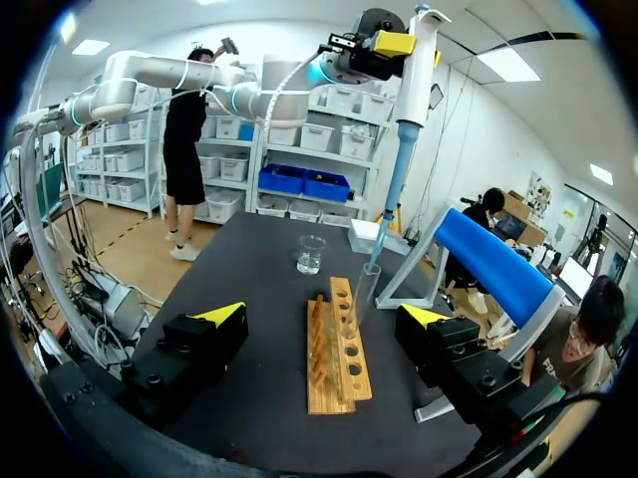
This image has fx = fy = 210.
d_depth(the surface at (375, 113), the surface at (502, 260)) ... 1447 mm
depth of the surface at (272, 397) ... 233 mm
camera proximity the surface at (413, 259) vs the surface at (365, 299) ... the surface at (365, 299)
